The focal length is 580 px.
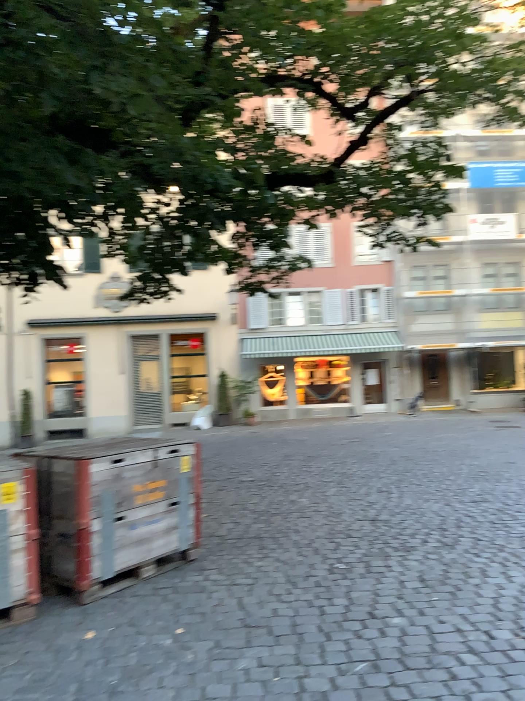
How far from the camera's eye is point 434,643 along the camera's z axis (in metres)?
3.10

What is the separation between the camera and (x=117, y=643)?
3.19 m

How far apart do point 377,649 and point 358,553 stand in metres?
1.53

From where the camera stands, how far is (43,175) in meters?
4.28

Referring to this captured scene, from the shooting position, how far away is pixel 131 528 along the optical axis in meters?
4.17

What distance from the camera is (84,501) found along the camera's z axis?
155 inches

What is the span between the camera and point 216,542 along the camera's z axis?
195 inches

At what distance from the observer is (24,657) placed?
3.07 metres

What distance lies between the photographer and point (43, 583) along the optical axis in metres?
4.03

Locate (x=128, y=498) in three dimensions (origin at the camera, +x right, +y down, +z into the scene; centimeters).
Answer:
(-94, 110, 415)

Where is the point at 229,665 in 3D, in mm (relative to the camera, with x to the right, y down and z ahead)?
(-158, 1611, 2922)

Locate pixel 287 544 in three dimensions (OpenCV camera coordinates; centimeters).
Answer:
(21, 166, 482)

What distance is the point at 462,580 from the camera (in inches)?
156

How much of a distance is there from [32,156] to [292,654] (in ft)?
11.5
